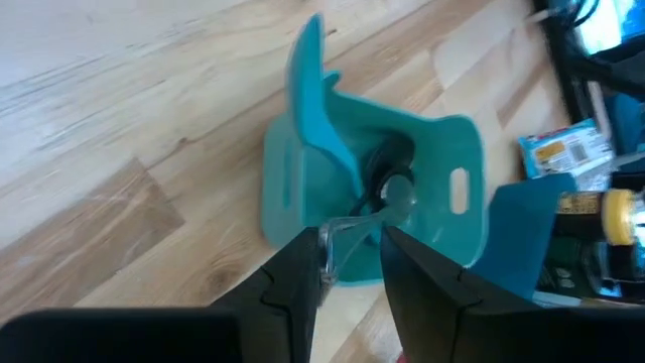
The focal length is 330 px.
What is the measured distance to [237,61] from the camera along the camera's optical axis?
0.187 metres

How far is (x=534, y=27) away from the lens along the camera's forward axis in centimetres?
46.3

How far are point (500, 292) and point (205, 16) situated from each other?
18.9cm

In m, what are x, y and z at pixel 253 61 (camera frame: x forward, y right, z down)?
(0.194, -0.042, -0.074)

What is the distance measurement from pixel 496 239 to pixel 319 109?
26.9cm

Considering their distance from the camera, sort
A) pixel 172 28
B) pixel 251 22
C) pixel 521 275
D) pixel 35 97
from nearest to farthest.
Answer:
pixel 35 97, pixel 172 28, pixel 251 22, pixel 521 275

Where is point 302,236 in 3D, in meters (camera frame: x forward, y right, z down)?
(0.095, -0.006, 0.015)

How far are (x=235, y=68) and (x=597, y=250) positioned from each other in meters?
0.340

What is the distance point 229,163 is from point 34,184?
0.082 meters

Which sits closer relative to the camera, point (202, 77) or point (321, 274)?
point (321, 274)

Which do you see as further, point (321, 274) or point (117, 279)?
point (117, 279)

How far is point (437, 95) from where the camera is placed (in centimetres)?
30.8

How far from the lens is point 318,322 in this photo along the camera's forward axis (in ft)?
0.688

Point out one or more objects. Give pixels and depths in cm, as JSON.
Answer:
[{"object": "spoon", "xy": [388, 197], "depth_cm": 22.7}]

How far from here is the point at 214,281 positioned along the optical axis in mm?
171

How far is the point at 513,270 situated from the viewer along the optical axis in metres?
0.283

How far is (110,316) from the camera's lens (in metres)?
0.034

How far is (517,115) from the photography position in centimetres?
40.9
